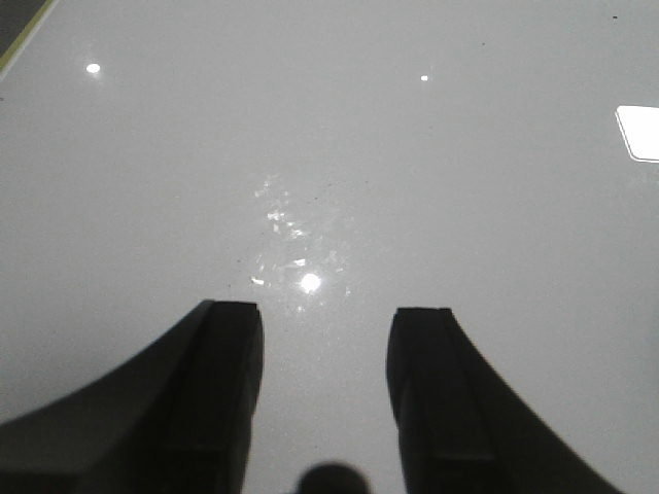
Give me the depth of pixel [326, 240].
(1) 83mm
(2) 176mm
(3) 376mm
3
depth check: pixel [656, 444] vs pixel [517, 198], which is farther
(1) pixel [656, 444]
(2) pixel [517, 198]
2
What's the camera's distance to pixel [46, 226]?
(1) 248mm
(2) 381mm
2
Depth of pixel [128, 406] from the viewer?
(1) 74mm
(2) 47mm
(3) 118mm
1
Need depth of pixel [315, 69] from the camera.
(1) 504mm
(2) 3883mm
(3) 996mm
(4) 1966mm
1
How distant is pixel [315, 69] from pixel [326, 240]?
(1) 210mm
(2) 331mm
1
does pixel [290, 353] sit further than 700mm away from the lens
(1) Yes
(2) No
2
